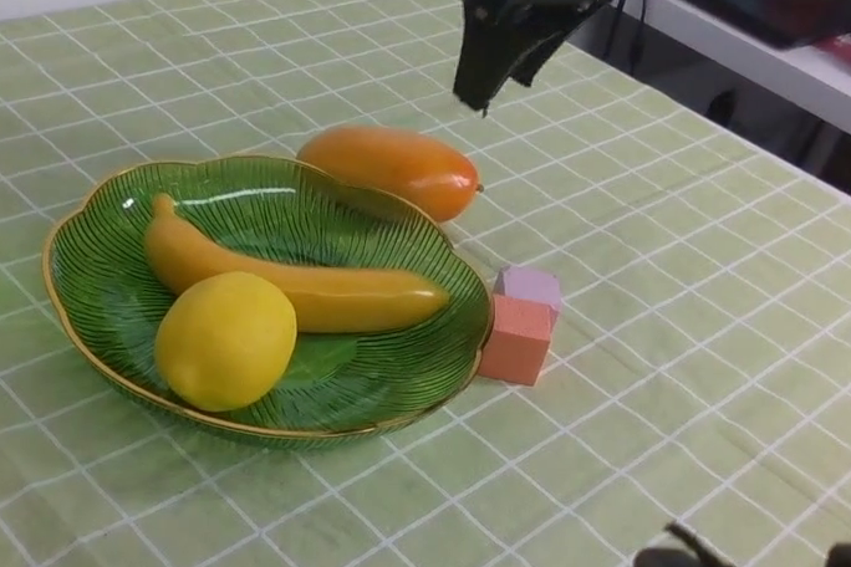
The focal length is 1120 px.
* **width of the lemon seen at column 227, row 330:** 6.6 centimetres
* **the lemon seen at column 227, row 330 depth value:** 55.1 centimetres
